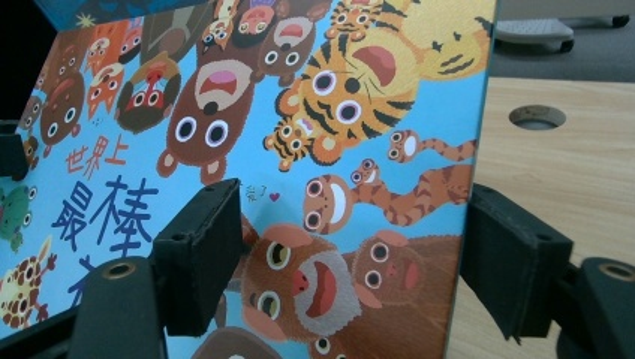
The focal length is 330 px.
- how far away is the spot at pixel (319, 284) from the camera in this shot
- 3.4 in
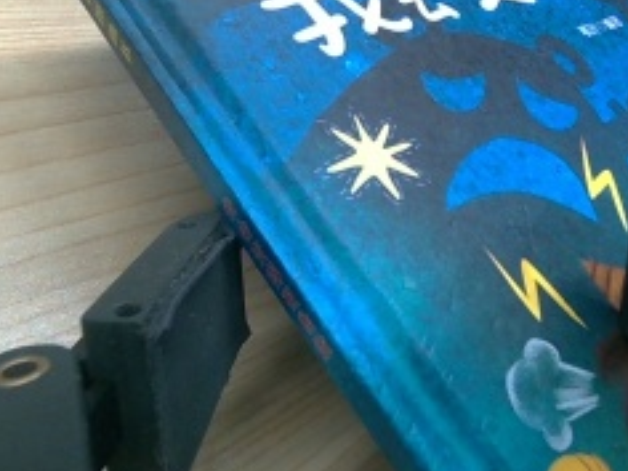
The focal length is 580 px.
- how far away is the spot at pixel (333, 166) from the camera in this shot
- 3.3 in
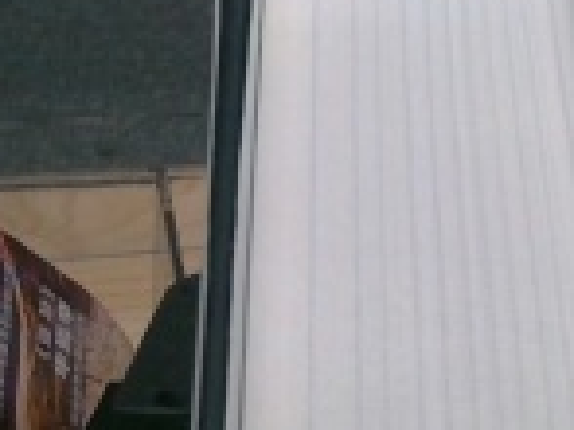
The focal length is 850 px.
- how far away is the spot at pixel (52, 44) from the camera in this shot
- 50.7 in
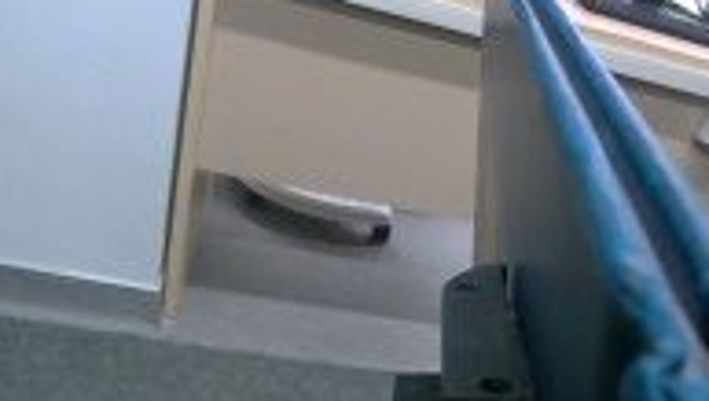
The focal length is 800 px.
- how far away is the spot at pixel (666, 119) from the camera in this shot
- 56.9 in
